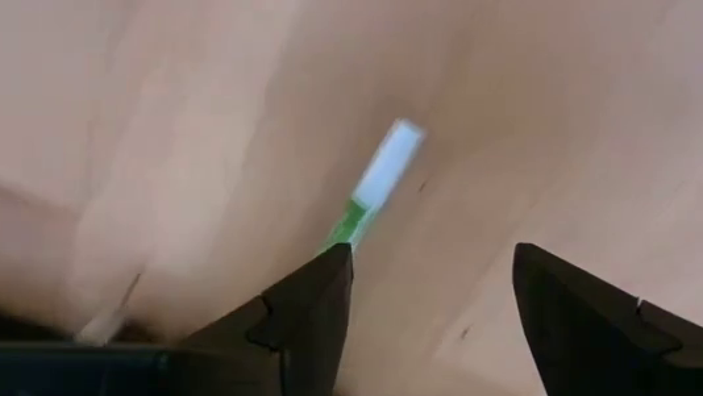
How much farther from the viewer is the spot at pixel <159, 180> than the spot at pixel <550, 119>? Answer: 0.8 in
Report the point-to-point distance between the spot at pixel <470, 4> and the desk located at <643, 104>. Answer: 2.4 in
Find the distance between the spot at pixel <159, 180> and the spot at pixel <270, 148>. Answer: 1.6 in
Under 2 in from the camera, the desk located at <643, 104>? Yes or no? Answer: no
Check whether the distance from the camera to the spot at pixel <94, 33> is below 2.2 in. Yes or no? Answer: no
